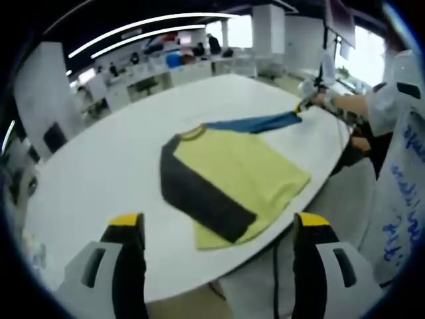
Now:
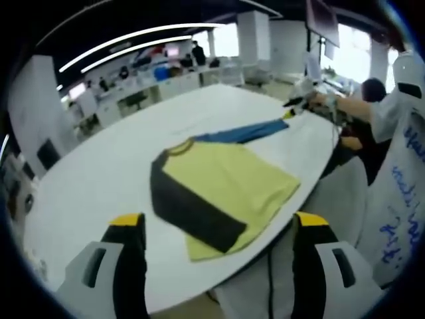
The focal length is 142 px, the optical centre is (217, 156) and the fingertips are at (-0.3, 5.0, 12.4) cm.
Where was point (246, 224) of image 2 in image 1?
[256, 214]
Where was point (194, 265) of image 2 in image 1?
[201, 254]
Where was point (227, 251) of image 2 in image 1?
[235, 241]
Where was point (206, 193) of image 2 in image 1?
[217, 180]
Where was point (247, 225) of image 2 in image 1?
[257, 215]
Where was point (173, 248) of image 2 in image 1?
[181, 236]
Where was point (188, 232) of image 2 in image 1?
[197, 220]
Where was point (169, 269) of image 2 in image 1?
[174, 257]
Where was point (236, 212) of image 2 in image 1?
[246, 202]
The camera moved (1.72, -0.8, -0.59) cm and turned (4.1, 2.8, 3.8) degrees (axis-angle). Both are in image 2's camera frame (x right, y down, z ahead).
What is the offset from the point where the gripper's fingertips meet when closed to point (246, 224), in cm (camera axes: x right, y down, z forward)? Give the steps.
In image 1: (256, 214)
Lens distortion: small
Corrected for the turn = (256, 214) rotated by (-4.1, -2.8, -3.8) degrees = (254, 223)
Disparity in x = 254 - 246 = 8 px, too small to triangulate
Depth ≈ 30.1 cm
Right of the camera ≈ 6.6 cm
Down from the camera ≈ 16.0 cm
From the fingertips = (right, down, depth) - fingertips = (6.6, 16.0, 30.1) - (-0.3, 5.0, 12.4) = (6.9, 11.0, 17.7) cm
Between the fingers? no
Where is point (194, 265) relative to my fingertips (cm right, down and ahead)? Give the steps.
In image 1: (201, 254)
Lens distortion: too large to triangulate
Depth ≈ 23.6 cm
Right of the camera ≈ -5.0 cm
Down from the camera ≈ 23.7 cm
From the fingertips = (right, down, depth) - fingertips = (-5.0, 23.7, 23.6) - (-0.3, 5.0, 12.4) = (-4.7, 18.7, 11.2) cm
Between the fingers? no
